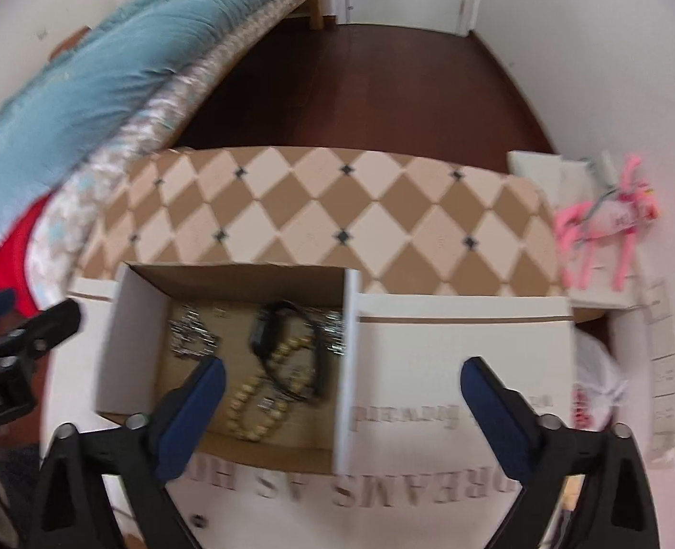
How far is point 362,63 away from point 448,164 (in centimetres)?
134.1

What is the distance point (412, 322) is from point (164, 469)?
20.9 cm

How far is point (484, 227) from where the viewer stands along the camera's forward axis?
0.878 ft

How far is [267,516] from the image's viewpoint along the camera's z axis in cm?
17.1

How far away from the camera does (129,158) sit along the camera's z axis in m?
0.375

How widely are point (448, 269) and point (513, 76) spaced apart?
151.3 cm

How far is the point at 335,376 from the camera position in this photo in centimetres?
21.7

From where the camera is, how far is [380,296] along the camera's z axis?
0.244m

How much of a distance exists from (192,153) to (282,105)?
935mm

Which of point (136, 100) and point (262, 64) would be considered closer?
point (136, 100)

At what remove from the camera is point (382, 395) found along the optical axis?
8.33 inches

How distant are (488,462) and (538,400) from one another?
70 millimetres

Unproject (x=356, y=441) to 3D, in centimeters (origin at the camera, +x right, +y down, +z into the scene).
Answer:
(1.4, 12.6, 19.7)

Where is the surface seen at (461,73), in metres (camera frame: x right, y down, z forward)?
(0.658, -1.073, 1.204)

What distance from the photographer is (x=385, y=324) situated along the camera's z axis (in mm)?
235

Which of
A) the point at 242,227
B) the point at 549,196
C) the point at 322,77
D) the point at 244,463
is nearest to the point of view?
the point at 244,463

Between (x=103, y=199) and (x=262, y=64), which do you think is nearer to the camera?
(x=103, y=199)

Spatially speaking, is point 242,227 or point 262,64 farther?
point 262,64

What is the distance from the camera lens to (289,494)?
0.591ft

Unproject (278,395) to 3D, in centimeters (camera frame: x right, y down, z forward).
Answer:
(-4.5, 9.1, 20.6)

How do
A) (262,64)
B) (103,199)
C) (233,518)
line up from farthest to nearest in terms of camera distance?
(262,64) → (103,199) → (233,518)

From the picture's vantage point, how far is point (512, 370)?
21.0cm

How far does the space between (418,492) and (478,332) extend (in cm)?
14.2
